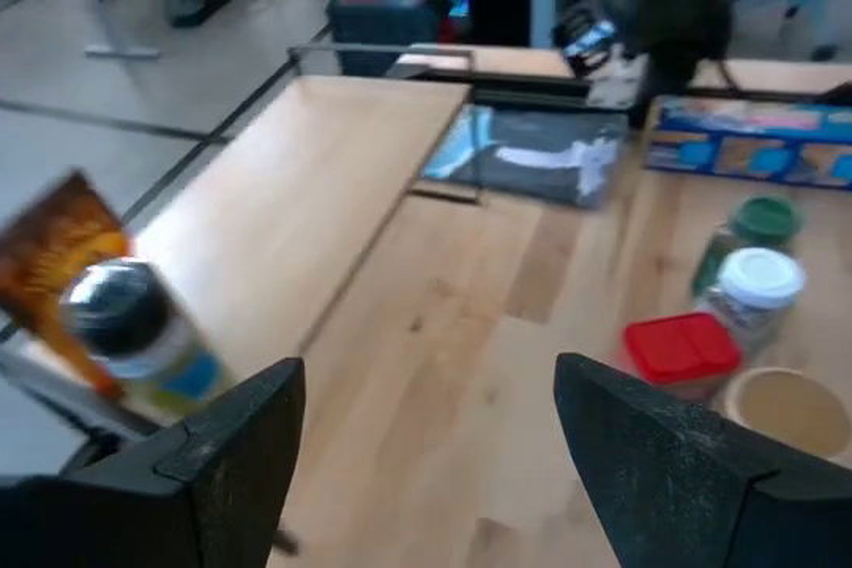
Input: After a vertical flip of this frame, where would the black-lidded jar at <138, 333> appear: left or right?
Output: left
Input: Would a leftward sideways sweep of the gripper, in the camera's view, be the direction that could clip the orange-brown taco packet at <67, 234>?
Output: yes
